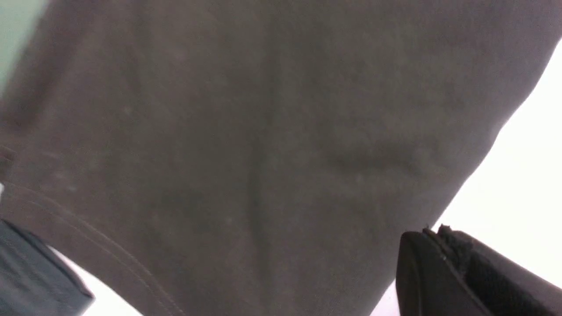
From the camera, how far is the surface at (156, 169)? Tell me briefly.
Approximately 0.228 metres.
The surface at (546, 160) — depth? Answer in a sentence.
It's roughly 0.196 metres from the lens.
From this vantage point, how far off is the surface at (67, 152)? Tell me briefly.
Approximately 0.236 metres.
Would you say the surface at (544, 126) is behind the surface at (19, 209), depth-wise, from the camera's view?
Nope.
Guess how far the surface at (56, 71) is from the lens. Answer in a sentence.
I'd say 0.234 metres.
